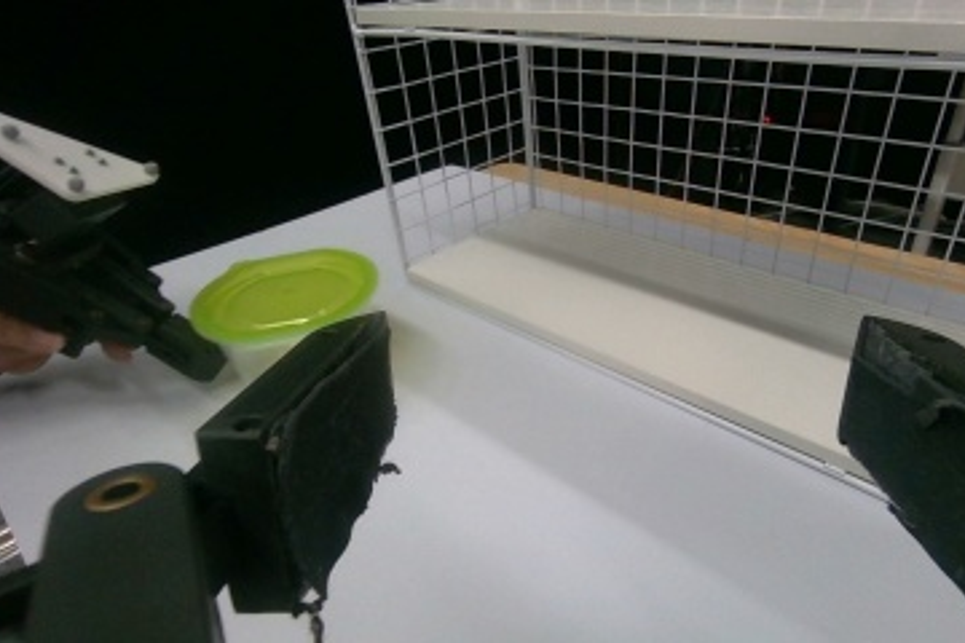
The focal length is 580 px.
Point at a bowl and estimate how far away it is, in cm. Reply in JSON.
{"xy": [282, 293], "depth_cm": 35.5}
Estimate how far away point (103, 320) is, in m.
0.316
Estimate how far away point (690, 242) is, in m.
0.499
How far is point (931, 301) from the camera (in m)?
0.407
